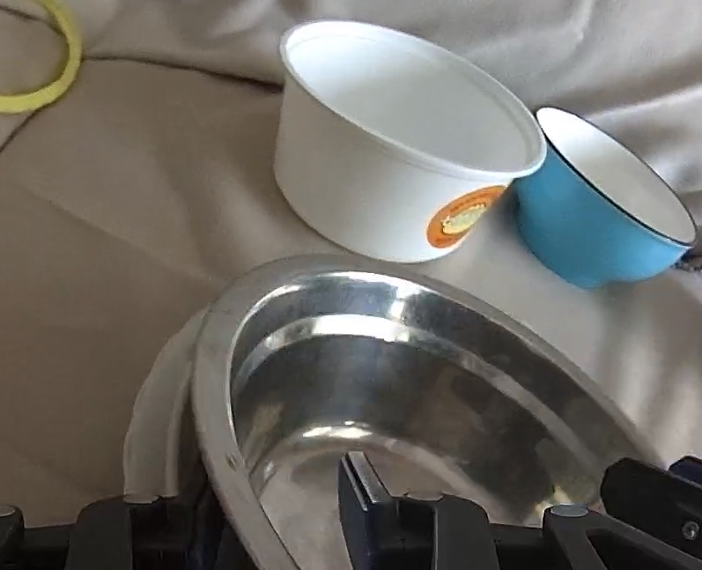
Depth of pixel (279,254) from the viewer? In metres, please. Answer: 0.327
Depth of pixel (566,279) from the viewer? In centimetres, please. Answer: 42.0
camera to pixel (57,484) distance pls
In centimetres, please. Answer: 21.1
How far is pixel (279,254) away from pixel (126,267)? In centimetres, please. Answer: 7.7
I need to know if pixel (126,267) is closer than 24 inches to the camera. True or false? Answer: true
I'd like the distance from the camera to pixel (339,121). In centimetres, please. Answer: 28.3
